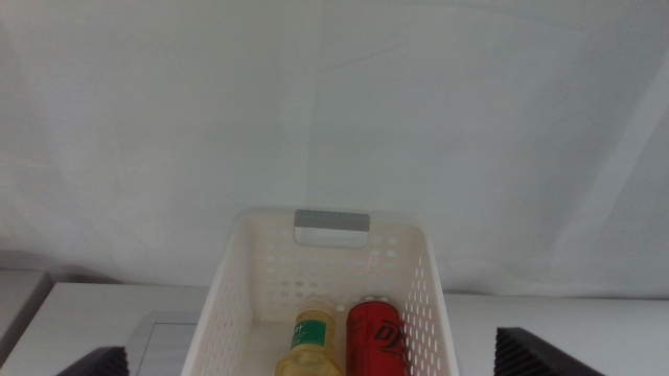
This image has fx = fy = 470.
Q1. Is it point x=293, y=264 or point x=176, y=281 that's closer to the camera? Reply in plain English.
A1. Point x=293, y=264 is closest.

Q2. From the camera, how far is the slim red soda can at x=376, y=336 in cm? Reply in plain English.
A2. Somewhere near 44.5 cm.

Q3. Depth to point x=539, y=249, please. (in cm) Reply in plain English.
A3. Roughly 54.9 cm from the viewpoint.

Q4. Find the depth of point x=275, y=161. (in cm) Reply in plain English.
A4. It's 46.2 cm away.

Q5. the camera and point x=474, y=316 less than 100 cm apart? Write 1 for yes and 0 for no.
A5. 1

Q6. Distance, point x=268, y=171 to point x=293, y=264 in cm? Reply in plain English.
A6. Somewhere around 10.1 cm.

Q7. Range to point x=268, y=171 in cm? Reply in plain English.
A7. It's 47.0 cm away.

